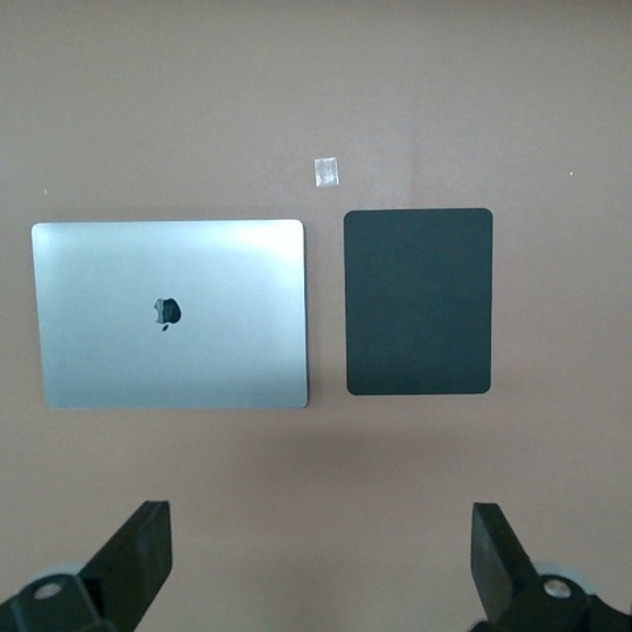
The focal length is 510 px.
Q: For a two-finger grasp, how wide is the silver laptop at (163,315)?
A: Around 8.3in.
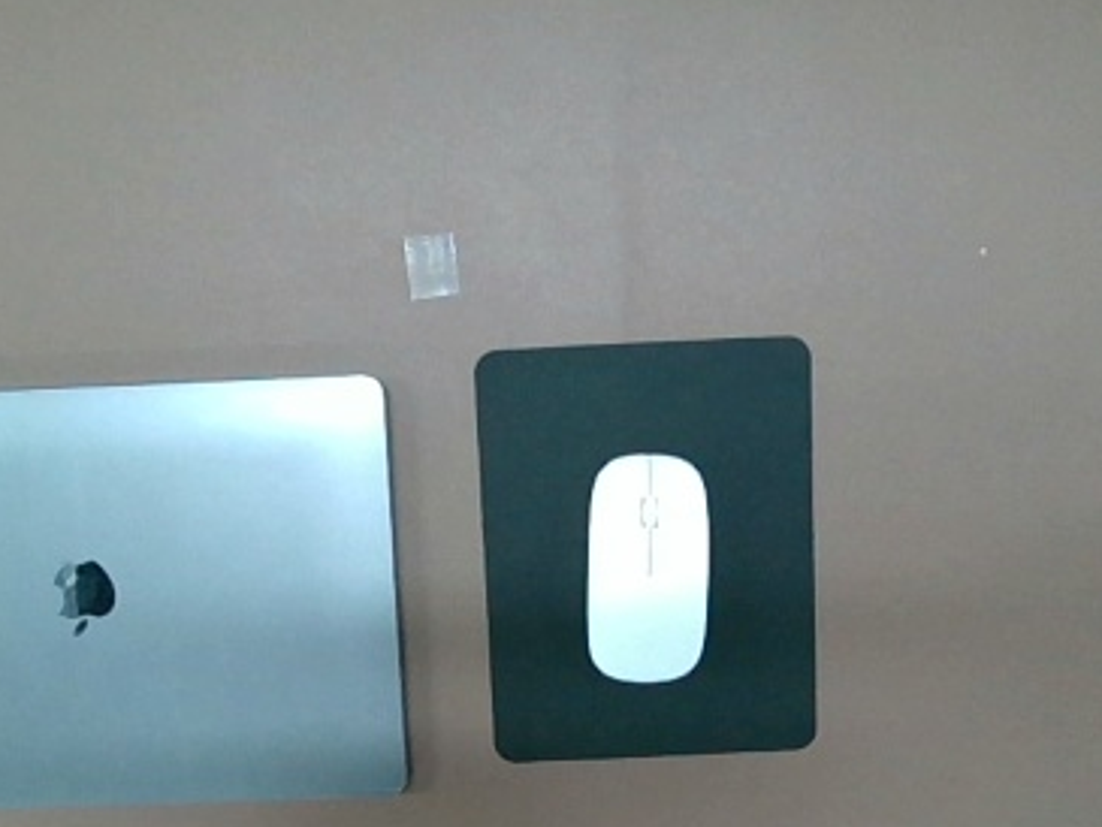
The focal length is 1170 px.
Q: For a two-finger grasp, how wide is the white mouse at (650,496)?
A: Around 2.3in.
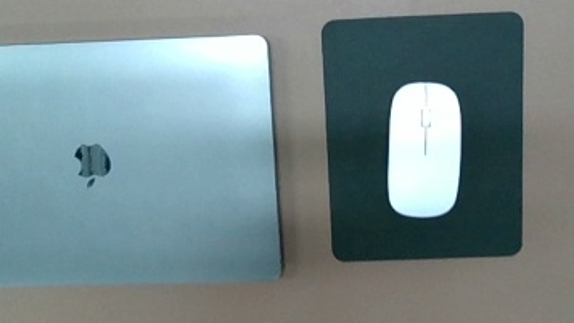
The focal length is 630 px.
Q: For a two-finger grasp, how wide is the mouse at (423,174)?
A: Around 2.3in.
